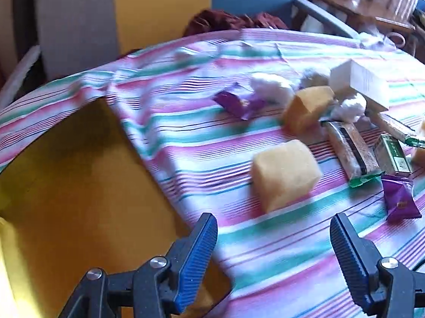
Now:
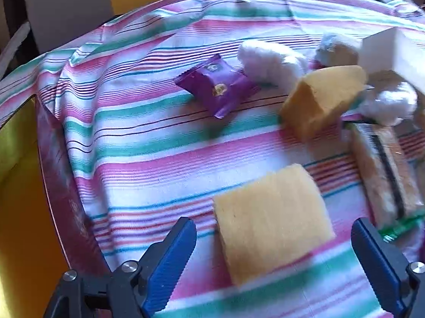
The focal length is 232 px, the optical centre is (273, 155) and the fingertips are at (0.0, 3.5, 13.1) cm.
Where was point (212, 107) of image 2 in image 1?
[240, 113]
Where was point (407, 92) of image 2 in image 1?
[359, 98]
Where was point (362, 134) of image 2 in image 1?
[334, 127]
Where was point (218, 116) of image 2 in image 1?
[244, 118]
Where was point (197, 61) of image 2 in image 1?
[221, 87]
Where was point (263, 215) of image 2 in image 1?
[284, 164]
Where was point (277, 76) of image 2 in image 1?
[277, 96]
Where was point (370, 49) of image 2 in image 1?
[336, 76]
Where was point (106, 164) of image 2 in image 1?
[169, 146]
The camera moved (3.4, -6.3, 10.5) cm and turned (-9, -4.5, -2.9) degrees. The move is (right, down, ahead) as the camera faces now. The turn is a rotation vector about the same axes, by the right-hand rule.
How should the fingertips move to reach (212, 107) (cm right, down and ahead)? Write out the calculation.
Same point in image 1: (240, 113)
Lens distortion: small
Corrected for the turn = (240, 113) rotated by (9, 4.5, 2.9) degrees = (261, 73)
Shift in x = 261 - 212 = 49 px
Pixels from centre = 261 - 273 = -12 px
Depth = (focal length * move right - pixels from centre * move ahead) / shift = (232 * 3.4 - (-12) * 10.5) / 49 = (788.8 - (-126)) / 49 = 914.8 / 49 = 18.7 cm
Right of the camera: about -5.1 cm
Down from the camera: about -4.0 cm
From the fingertips = (right, down, depth) - fingertips = (-5.1, -4.0, 18.7) - (0.0, 3.5, 13.1) = (-5.1, -7.5, 5.6) cm
If I closed now, would that point be between the fingertips? no
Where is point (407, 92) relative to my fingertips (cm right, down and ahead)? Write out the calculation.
Same point in image 1: (359, 98)
Lens distortion: too large to triangulate
Depth by eye: about 16.9 cm
Right of the camera: about 11.5 cm
Down from the camera: about -5.4 cm
From the fingertips = (right, down, depth) - fingertips = (11.5, -5.4, 16.9) - (0.0, 3.5, 13.1) = (11.5, -8.9, 3.8) cm
If I closed now, would that point be between the fingertips? no
